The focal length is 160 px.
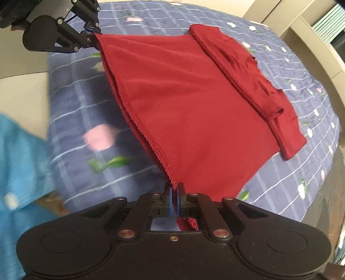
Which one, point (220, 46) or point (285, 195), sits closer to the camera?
point (285, 195)

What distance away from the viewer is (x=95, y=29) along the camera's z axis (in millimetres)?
196

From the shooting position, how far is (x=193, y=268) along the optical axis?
4.0cm

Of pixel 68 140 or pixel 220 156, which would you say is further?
pixel 220 156

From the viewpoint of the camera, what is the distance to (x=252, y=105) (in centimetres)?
35.3

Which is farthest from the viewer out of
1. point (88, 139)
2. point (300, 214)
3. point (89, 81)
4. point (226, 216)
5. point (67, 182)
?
point (300, 214)

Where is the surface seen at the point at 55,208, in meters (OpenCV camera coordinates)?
(-0.180, 0.090, 0.182)

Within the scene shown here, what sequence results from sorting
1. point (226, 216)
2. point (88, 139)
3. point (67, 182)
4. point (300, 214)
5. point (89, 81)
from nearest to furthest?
point (226, 216)
point (67, 182)
point (88, 139)
point (89, 81)
point (300, 214)

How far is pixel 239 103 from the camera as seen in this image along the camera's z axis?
34.4 centimetres

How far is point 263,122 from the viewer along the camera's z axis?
1.150 feet

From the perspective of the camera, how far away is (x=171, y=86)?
282 millimetres

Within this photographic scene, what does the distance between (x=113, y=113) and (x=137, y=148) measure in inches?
2.92

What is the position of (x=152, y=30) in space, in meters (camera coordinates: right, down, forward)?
(-0.064, -0.345, 0.373)

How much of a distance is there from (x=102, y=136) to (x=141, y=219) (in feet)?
0.651

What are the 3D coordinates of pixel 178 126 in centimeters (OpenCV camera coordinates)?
(0.6, -3.7, 26.6)

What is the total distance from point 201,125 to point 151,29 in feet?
1.115

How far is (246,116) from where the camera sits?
0.334 metres

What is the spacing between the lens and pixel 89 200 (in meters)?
0.202

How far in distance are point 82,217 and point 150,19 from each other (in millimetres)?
561

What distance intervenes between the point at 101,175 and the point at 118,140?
0.061 meters

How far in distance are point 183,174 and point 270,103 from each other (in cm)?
31.4

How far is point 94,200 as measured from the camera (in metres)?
0.204

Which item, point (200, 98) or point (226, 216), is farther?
point (200, 98)
